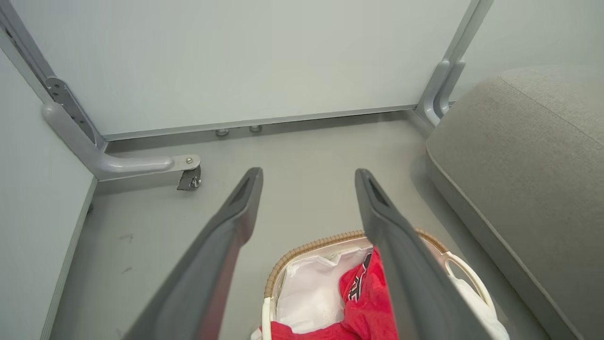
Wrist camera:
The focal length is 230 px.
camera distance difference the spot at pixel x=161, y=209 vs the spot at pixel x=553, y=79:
5.5 inches
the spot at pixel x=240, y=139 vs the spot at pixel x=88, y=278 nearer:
the spot at pixel x=88, y=278
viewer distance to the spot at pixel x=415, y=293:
2.4 inches
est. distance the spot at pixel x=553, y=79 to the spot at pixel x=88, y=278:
36.3 inches
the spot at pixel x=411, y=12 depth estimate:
21.1 inches
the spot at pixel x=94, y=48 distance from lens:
16.1 inches
